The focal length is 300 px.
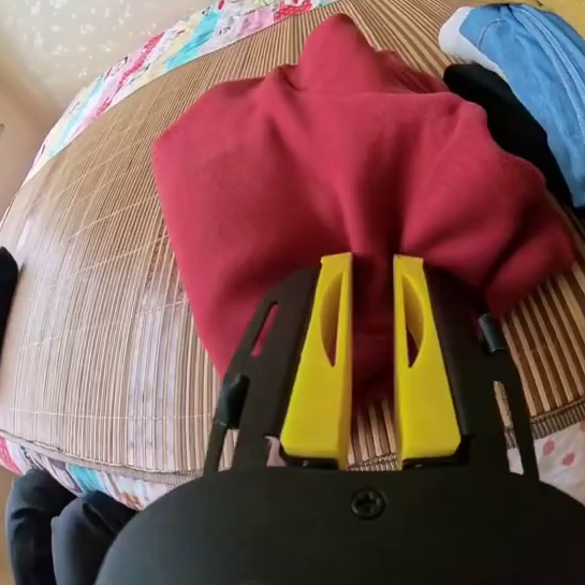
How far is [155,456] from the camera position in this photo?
0.223 m

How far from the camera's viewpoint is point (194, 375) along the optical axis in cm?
23.1

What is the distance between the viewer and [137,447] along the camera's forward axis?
23.4 cm

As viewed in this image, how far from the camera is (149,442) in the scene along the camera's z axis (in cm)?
23.1
